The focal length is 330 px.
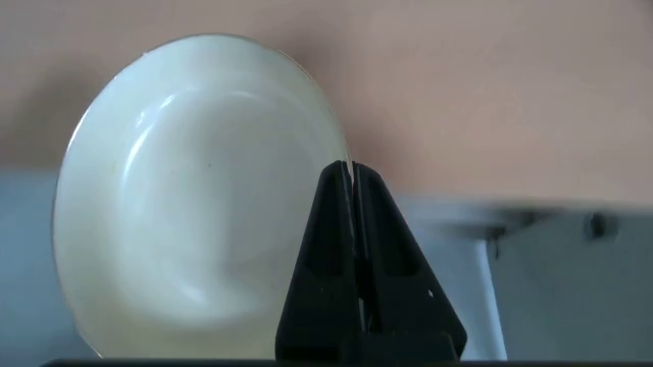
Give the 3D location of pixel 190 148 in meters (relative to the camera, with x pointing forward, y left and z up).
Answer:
(0.196, 0.079, 0.020)

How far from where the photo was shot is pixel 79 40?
393mm

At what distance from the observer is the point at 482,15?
26.5cm

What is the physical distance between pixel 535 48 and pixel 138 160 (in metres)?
0.289

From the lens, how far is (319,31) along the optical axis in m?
0.300

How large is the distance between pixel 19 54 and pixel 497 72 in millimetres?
553

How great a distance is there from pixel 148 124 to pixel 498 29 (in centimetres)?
26.4

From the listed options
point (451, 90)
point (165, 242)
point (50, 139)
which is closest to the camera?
point (165, 242)

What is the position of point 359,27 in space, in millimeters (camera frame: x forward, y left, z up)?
(290, -31, 136)

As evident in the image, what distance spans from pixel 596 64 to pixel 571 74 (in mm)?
17

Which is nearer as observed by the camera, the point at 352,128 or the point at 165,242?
the point at 165,242

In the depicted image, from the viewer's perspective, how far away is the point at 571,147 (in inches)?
9.01

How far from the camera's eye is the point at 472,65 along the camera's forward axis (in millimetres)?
259

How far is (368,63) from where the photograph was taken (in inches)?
11.05

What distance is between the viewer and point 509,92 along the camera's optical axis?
0.813 ft

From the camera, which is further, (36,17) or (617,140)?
(36,17)

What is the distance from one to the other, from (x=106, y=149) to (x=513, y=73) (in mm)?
280

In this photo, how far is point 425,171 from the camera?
253 mm

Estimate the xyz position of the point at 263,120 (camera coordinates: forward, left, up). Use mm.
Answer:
(186, 34, 35)

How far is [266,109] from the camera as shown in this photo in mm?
185

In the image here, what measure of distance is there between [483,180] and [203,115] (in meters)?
0.195

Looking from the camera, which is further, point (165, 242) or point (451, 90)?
point (451, 90)

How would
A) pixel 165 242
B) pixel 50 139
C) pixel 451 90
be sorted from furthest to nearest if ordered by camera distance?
pixel 50 139 > pixel 451 90 > pixel 165 242
